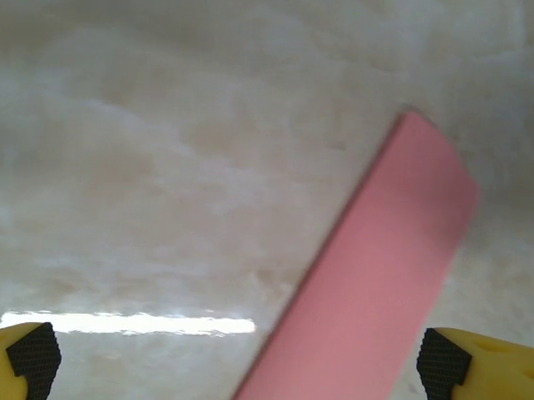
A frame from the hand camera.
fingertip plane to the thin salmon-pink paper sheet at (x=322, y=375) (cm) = 9.2
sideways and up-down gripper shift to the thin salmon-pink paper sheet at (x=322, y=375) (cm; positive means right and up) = 5.3, -12.2
